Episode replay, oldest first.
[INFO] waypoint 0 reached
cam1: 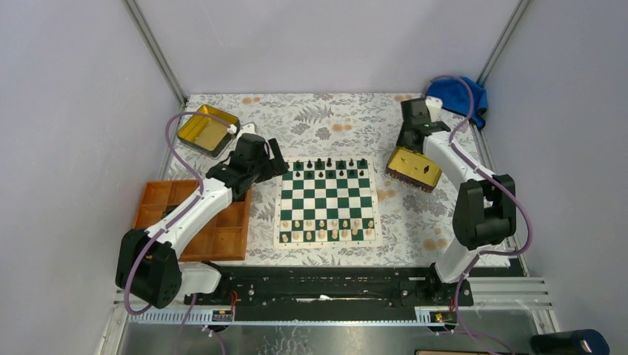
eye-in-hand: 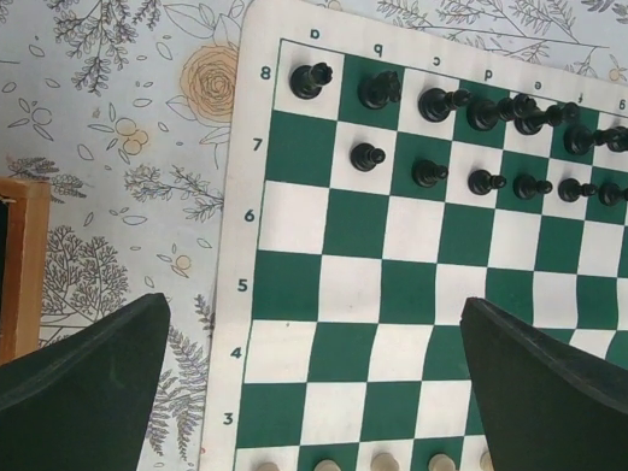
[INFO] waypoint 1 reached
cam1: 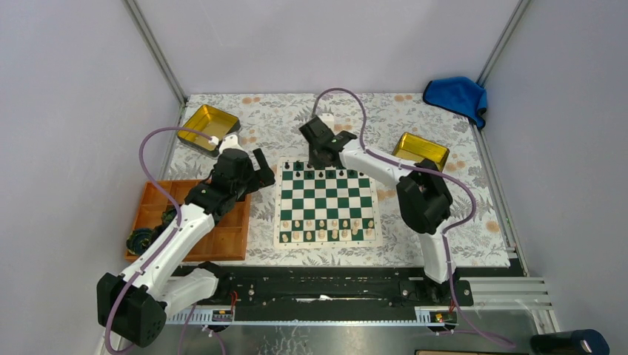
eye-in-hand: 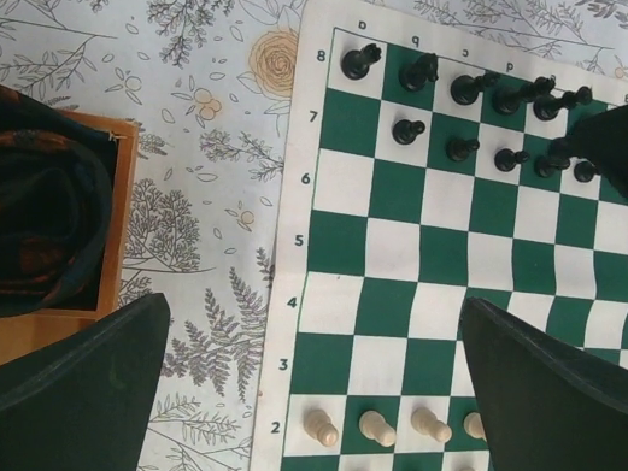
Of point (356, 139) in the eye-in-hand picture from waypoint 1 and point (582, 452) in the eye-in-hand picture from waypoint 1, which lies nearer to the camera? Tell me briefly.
Point (582, 452) in the eye-in-hand picture from waypoint 1 is in front.
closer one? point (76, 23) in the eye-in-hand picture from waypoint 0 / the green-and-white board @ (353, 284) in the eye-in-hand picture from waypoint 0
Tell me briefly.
Point (76, 23) in the eye-in-hand picture from waypoint 0, by the look of it.
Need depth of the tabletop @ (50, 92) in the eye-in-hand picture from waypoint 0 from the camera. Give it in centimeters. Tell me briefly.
It's about 24.2 cm away.
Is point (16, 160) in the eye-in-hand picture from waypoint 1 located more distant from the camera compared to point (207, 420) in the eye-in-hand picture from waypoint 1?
No
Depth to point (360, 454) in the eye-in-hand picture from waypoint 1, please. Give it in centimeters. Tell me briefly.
Its depth is about 31.9 cm.
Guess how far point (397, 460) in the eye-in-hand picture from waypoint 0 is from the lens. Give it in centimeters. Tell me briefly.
Depth: 31.4 cm.
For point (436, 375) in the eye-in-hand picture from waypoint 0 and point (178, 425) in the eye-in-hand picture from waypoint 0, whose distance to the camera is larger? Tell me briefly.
Probably point (436, 375) in the eye-in-hand picture from waypoint 0.
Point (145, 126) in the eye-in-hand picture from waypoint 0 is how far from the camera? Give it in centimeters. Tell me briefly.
I'd say 25.6 cm.
